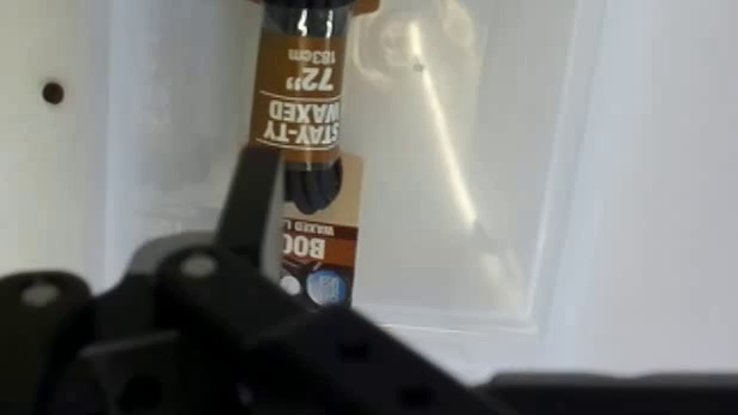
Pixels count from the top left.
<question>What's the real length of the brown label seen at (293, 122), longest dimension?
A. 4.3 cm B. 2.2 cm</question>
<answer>A</answer>
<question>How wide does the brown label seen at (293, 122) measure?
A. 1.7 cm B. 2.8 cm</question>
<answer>B</answer>
